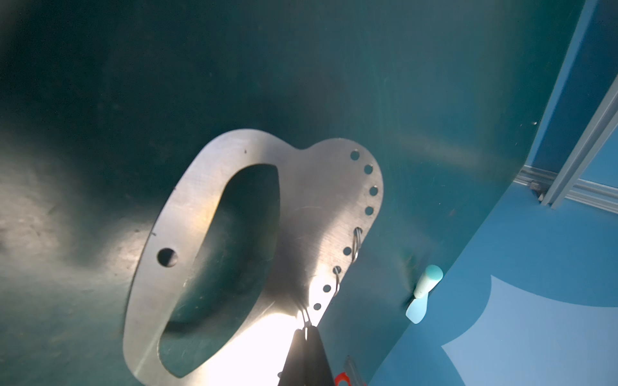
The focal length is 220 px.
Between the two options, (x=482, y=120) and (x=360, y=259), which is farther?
(x=482, y=120)

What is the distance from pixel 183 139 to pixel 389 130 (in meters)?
0.13

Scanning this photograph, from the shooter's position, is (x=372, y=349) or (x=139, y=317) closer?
(x=139, y=317)

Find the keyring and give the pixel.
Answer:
(301, 217)

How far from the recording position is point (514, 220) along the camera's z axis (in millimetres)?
545

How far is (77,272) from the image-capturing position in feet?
0.25

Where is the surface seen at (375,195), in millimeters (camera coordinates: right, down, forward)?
(47, -11, 142)

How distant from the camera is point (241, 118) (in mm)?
88

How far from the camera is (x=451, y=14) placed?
136mm

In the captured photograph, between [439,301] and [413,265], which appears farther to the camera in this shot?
[439,301]

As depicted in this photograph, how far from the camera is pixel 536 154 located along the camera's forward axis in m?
0.49

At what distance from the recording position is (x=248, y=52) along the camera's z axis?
7.9 centimetres

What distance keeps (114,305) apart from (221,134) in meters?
0.08

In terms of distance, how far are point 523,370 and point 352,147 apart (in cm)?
66.6

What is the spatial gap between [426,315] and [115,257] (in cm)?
67.6

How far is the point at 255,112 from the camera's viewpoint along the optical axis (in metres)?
0.09

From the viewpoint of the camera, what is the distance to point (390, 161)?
16.8cm

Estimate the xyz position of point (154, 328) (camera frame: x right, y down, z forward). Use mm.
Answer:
(-72, 51, 105)
